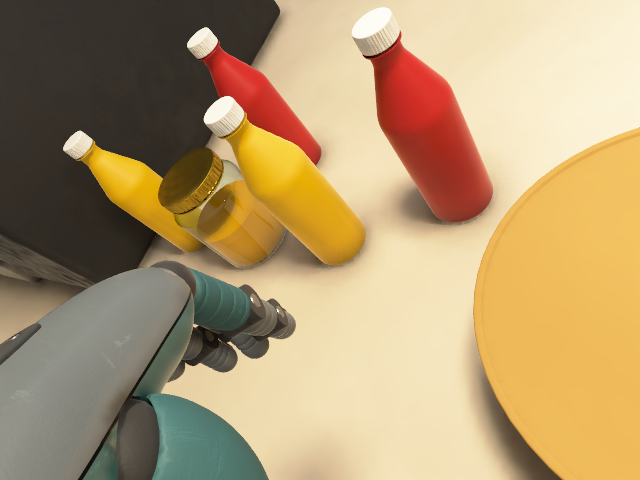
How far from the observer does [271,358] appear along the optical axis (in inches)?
19.79

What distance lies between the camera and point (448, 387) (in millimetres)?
386

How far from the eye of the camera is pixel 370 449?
0.393 m

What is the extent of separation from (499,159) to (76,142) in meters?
0.482

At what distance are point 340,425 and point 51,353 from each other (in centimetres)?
37.0

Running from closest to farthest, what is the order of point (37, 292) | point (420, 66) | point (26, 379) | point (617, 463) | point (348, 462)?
point (26, 379) < point (617, 463) < point (420, 66) < point (348, 462) < point (37, 292)

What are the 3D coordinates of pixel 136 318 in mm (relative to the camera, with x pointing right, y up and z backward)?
(-42, -18, -105)

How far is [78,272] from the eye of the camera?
2.192ft

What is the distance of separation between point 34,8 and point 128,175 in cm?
26.2

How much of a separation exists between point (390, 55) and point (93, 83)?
1.688 ft

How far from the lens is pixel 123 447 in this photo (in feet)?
0.275

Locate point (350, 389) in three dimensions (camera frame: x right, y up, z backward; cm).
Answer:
(2.9, -14.1, -43.3)

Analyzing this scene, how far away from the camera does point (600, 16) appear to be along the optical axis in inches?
20.18

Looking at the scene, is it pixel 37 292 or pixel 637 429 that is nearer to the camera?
pixel 637 429

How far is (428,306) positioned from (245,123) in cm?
23.8

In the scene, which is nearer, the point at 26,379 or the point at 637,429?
the point at 26,379

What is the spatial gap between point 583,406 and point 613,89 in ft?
1.134

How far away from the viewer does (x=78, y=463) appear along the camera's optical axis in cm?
7.3

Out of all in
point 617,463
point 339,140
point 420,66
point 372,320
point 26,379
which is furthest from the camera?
point 339,140

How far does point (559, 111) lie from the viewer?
1.556ft

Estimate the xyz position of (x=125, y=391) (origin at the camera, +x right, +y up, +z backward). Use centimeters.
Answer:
(-3.8, -3.0, -9.0)

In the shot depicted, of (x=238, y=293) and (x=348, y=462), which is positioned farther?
(x=348, y=462)

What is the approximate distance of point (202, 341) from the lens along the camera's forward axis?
0.676 ft
